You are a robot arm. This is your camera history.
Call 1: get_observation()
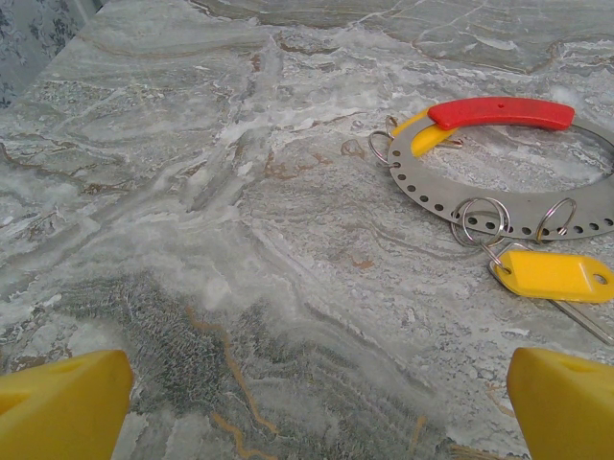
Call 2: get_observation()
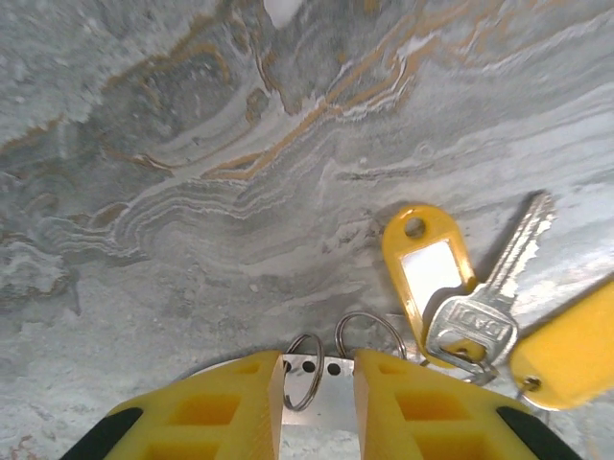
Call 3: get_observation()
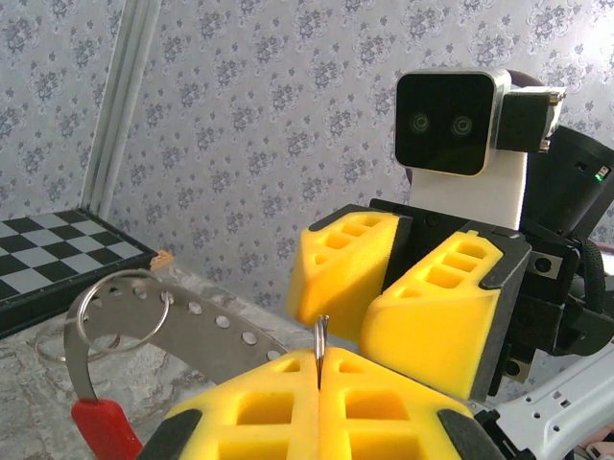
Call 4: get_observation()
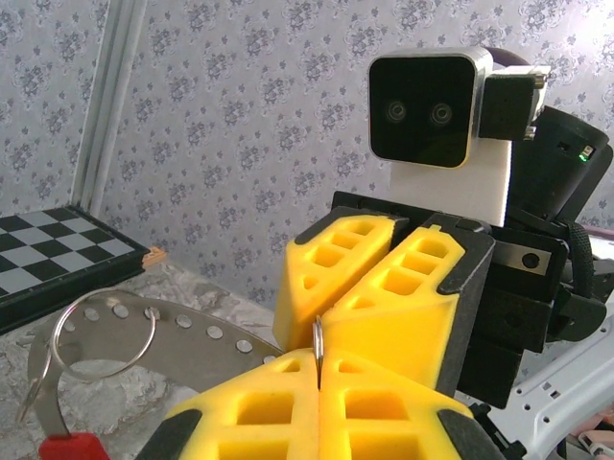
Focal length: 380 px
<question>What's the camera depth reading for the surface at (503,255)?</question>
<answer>14.8cm</answer>
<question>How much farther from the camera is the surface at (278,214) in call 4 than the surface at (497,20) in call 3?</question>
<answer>15.2cm</answer>
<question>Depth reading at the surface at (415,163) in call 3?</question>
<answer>17.0cm</answer>
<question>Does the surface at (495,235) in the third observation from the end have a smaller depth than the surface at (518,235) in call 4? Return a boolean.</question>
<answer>true</answer>
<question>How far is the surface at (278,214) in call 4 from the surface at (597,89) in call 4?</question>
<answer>55.6cm</answer>
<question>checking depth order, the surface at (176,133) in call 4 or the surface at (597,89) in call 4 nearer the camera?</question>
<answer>the surface at (597,89) in call 4</answer>
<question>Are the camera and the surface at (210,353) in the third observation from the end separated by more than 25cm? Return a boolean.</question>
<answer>false</answer>
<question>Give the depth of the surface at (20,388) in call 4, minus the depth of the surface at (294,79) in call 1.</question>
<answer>12.7cm</answer>
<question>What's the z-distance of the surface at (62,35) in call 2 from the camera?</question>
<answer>11.9cm</answer>
